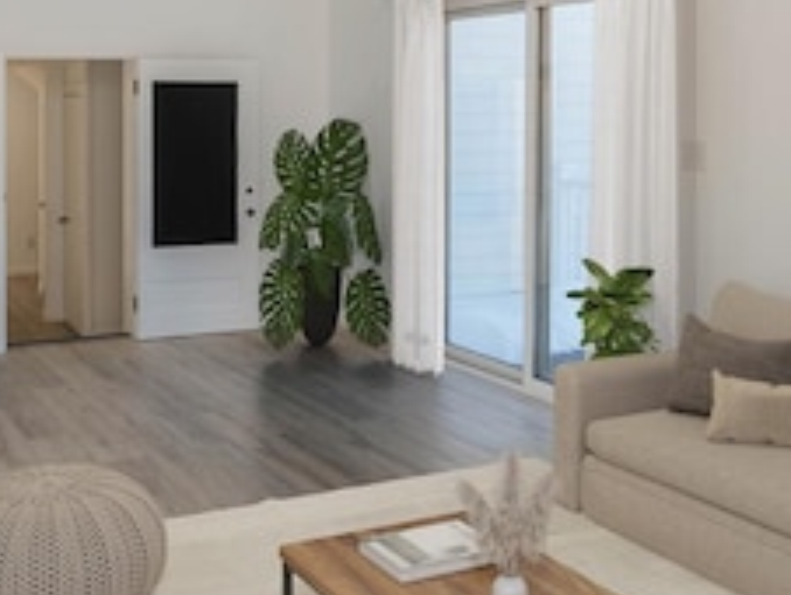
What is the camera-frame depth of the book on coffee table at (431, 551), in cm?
312.7
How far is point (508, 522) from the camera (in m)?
2.787
